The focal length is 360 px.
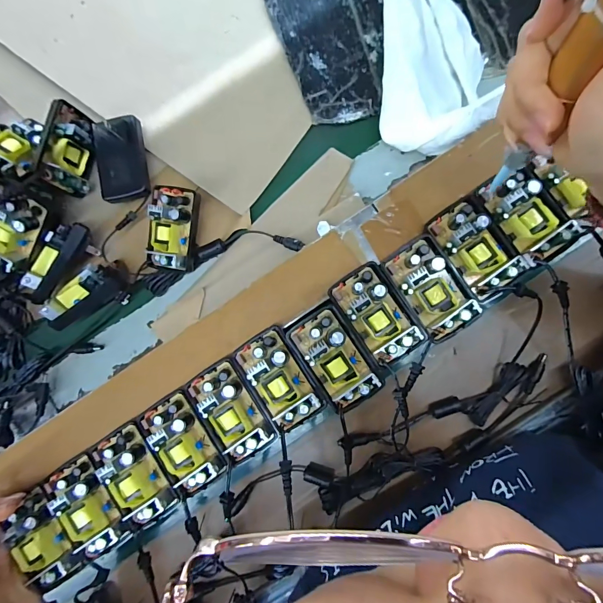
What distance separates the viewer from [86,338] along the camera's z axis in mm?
388

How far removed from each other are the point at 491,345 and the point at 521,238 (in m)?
0.11

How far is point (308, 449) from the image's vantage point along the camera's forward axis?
1.257ft

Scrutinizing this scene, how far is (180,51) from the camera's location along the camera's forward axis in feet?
1.33

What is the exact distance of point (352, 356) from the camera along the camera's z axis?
0.30 meters

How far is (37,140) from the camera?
367mm

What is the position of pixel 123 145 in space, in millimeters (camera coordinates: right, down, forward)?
(-175, -154, 372)

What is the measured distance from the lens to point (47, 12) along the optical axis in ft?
1.31

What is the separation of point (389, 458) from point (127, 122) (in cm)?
41.4

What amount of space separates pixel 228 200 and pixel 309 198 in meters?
0.09

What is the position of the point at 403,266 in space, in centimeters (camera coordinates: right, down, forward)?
(8.6, -2.8, 29.5)

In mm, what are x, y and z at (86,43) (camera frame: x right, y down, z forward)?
(-228, -276, 408)

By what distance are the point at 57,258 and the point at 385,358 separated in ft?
1.06

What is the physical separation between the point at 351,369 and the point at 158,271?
23.0cm

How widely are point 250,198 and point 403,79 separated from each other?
187 mm

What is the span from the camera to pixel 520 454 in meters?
0.27

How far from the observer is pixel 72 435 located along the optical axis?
33.9 centimetres

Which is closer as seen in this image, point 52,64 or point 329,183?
point 329,183

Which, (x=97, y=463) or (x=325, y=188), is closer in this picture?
(x=97, y=463)

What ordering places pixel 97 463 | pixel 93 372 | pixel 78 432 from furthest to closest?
pixel 93 372 > pixel 78 432 > pixel 97 463

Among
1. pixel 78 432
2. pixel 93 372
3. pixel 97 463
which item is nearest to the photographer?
pixel 97 463

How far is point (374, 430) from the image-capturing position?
0.34 meters

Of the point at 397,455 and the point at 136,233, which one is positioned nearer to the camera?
the point at 397,455
